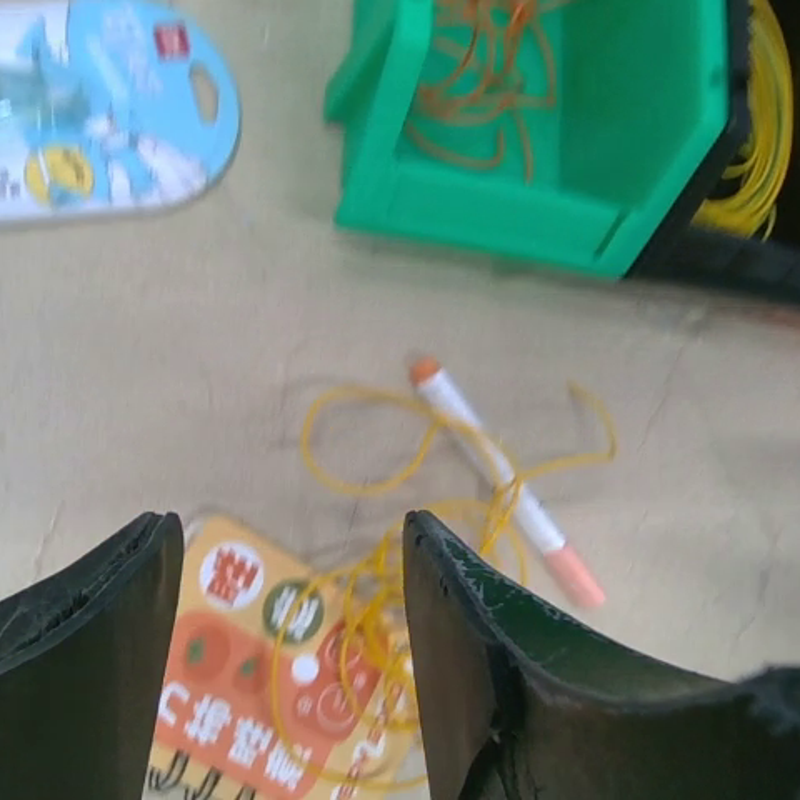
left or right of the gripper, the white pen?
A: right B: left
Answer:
A
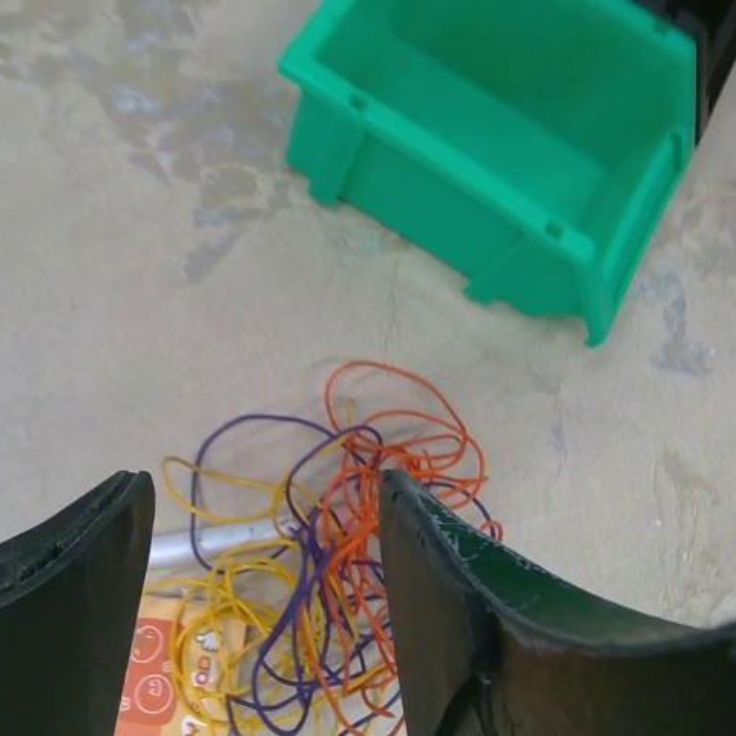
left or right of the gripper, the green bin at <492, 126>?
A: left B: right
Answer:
B
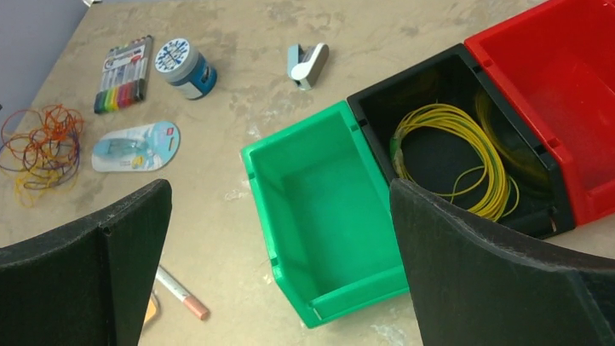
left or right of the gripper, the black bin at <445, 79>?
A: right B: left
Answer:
A
